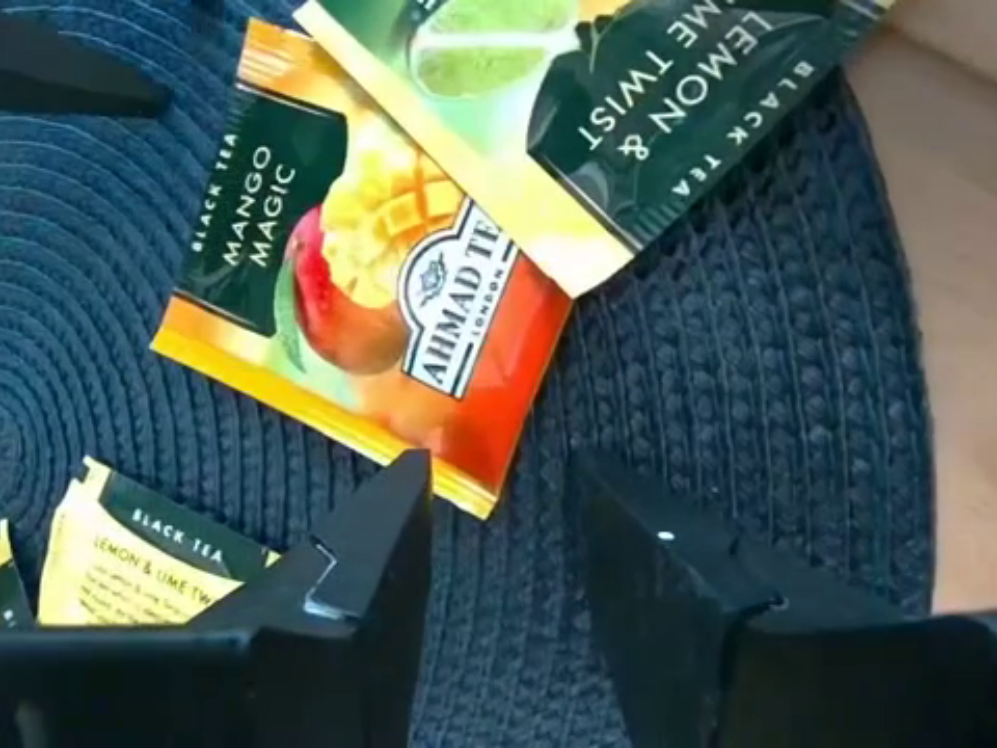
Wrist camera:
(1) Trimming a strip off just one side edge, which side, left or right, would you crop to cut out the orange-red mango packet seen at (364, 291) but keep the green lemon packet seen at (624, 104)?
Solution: left
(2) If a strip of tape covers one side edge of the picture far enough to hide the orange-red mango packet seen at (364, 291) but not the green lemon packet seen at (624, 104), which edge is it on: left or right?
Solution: left
